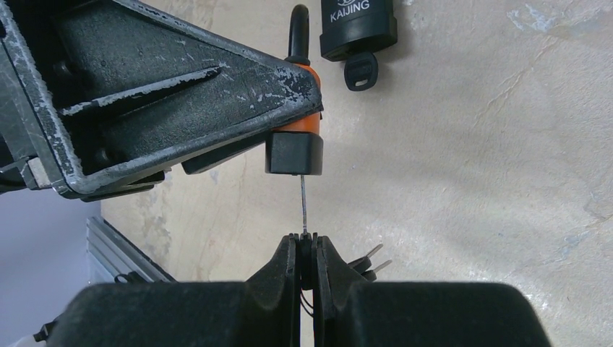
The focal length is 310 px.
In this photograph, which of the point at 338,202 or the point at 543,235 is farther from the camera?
the point at 338,202

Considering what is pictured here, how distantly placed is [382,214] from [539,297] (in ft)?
0.370

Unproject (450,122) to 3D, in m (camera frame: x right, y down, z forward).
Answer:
(0.095, -0.038, 0.214)

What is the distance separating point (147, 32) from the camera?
0.345 feet

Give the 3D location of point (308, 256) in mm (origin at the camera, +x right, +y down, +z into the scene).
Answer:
(-1, 28, 111)

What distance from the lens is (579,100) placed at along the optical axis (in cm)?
17.3

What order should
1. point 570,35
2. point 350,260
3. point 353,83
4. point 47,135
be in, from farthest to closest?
1. point 350,260
2. point 353,83
3. point 570,35
4. point 47,135

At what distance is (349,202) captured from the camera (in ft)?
0.883

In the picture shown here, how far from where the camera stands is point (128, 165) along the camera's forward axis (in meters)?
0.096

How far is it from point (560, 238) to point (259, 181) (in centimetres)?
25.4

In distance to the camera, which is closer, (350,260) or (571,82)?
(571,82)

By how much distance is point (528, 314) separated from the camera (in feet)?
0.106

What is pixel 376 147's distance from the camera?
0.249 metres

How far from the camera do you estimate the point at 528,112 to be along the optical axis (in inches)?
7.39

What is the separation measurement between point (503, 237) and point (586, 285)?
0.156 feet

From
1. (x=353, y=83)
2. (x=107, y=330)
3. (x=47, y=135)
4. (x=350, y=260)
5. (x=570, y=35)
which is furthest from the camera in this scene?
(x=350, y=260)

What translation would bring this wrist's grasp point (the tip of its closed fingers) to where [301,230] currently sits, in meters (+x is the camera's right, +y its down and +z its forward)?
(-0.009, 0.025, 0.156)

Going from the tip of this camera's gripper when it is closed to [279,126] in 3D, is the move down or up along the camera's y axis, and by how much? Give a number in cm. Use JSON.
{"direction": "up", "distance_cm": 4.5}

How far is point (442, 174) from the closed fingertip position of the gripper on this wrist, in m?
0.122

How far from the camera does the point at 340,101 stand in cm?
26.5

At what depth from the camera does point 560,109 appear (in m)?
0.179

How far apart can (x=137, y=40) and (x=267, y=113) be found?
5.0 centimetres

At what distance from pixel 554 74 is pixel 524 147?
0.143 ft

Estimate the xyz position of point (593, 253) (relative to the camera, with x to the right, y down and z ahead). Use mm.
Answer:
(160, 43, 176)

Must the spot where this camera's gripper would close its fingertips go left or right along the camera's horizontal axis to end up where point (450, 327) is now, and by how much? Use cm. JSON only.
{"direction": "right", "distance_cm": 1.6}

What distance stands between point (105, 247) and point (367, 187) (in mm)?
568

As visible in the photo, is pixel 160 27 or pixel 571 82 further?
pixel 571 82
